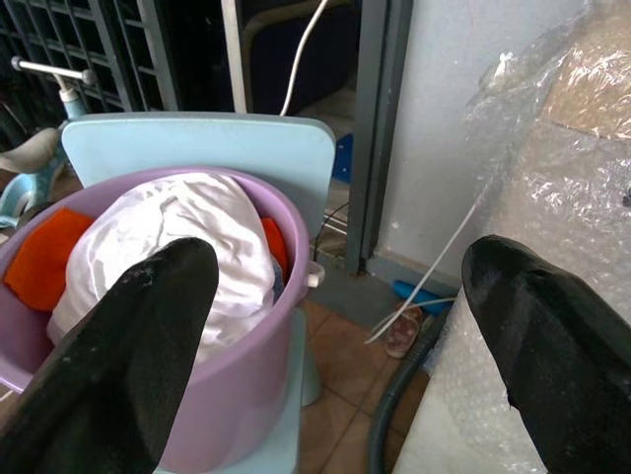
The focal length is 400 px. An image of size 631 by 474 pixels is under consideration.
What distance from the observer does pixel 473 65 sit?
785 millimetres

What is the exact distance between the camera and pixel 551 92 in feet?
0.771

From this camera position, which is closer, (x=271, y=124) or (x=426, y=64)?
(x=271, y=124)

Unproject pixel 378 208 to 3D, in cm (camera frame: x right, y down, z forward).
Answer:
(16.5, -6.5, 107.2)

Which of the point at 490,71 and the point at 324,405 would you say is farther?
the point at 324,405

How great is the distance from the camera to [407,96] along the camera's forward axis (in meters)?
0.887

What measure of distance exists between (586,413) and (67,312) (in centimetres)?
48.5

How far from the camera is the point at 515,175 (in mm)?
275

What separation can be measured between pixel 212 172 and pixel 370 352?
0.676 m

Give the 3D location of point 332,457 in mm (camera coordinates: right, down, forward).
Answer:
(36, 485, 864)

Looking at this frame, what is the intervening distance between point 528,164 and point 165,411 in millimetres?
263

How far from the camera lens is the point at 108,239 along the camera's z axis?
459 millimetres

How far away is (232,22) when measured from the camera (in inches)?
45.73

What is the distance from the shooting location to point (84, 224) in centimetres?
50.1

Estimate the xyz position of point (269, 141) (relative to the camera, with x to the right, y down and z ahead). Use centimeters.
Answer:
(-6.3, -12.3, 54.5)

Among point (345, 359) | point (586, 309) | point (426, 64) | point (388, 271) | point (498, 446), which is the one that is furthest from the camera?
point (388, 271)

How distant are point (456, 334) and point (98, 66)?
1490 mm

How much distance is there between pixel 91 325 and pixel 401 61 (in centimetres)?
89.2

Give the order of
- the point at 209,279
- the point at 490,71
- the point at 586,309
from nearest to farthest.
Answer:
the point at 586,309 < the point at 209,279 < the point at 490,71

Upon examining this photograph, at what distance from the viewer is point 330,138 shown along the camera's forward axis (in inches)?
21.06

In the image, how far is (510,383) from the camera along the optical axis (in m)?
0.085

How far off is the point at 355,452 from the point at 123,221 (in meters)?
0.704

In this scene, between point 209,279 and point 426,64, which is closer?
point 209,279
